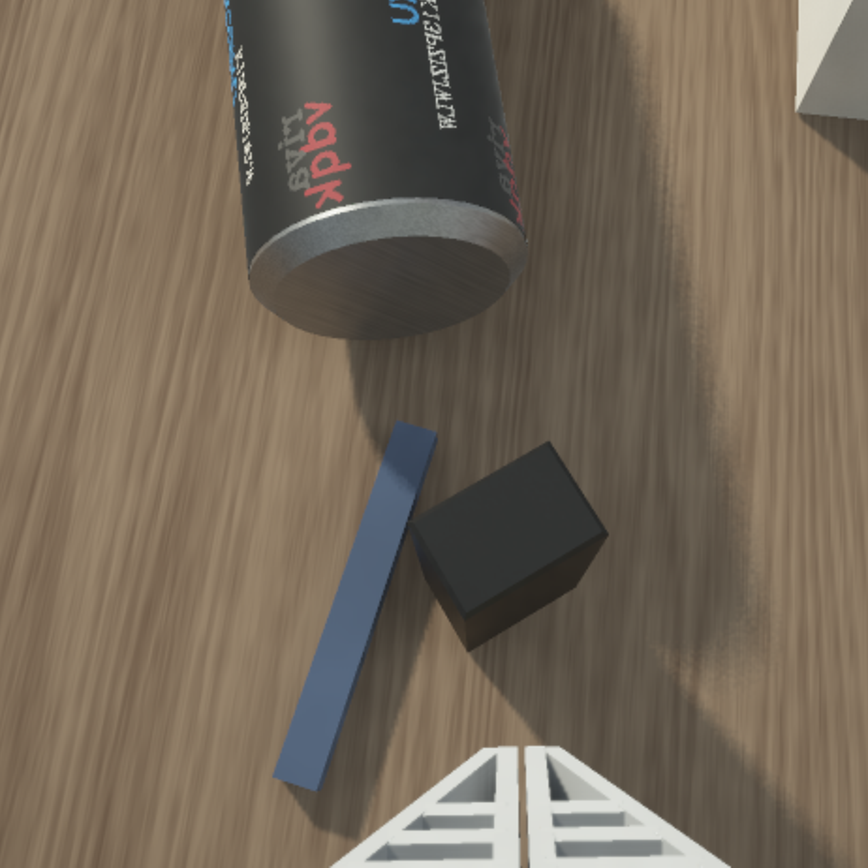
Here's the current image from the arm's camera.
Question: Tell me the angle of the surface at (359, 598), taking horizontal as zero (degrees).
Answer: 0

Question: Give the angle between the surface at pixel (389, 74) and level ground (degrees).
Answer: 10

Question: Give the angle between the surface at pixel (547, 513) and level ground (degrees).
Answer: 0

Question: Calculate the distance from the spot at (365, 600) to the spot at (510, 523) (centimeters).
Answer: 5.6

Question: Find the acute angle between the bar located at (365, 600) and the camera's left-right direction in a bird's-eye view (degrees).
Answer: 72

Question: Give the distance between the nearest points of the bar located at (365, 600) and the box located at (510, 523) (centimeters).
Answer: 0.6

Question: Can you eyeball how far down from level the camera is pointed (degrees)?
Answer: 73

